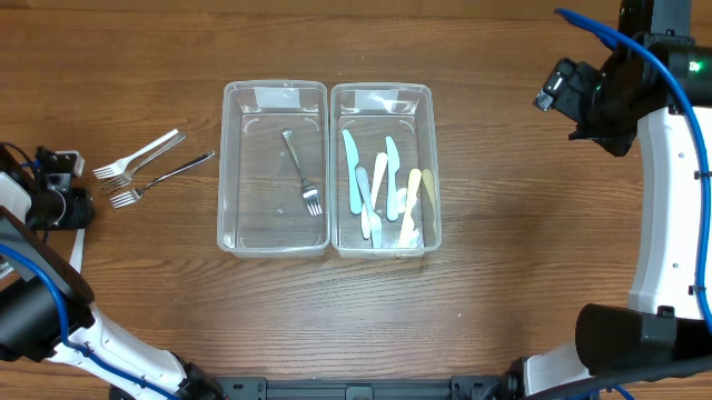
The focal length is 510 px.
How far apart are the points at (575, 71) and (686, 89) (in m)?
0.193
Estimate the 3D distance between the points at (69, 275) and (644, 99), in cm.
57.8
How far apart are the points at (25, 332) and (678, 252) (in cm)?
58.8
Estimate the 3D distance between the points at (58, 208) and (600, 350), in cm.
75.9
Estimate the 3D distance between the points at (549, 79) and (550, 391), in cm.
39.1
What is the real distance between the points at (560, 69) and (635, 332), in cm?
35.0
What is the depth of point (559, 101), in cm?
61.6
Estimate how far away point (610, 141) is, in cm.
61.9
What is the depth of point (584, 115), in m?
0.608
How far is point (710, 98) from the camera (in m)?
0.432
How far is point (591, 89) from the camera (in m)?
0.591
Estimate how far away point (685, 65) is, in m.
0.435
